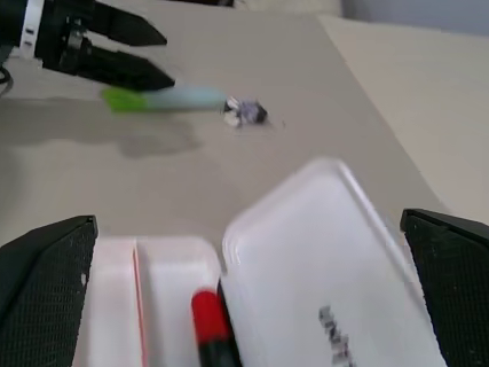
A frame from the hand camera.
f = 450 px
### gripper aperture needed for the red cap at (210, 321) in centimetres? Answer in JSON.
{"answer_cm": 1.5}

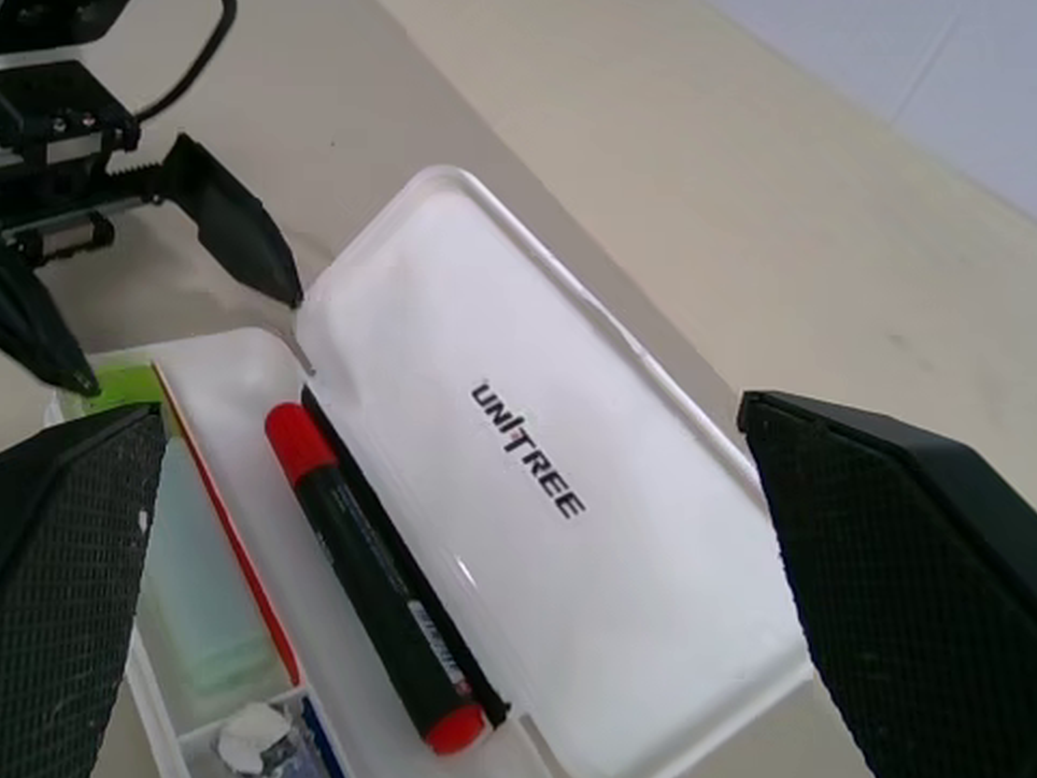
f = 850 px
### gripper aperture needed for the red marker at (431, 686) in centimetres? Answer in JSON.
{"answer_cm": 1.6}

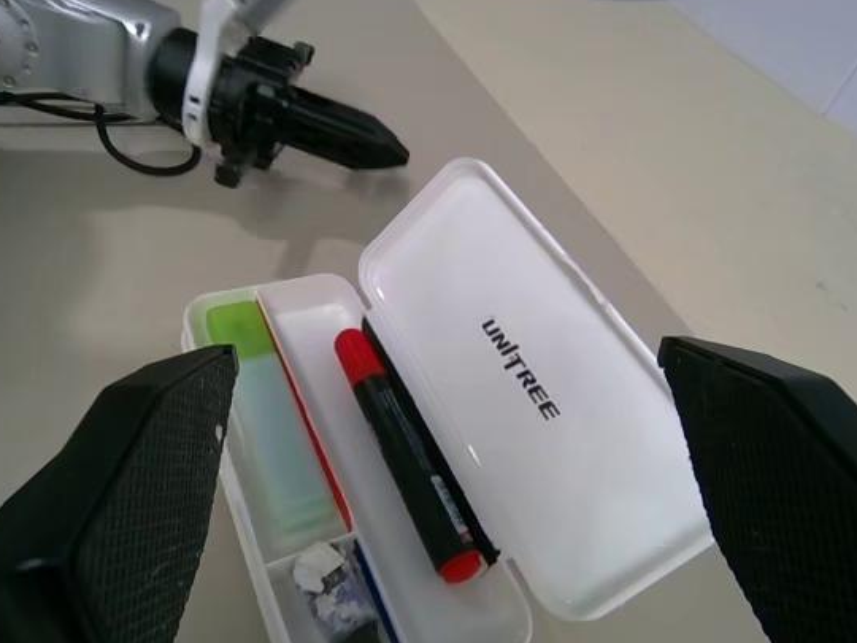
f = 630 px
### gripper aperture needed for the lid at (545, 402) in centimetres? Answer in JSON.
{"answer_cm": 9.3}

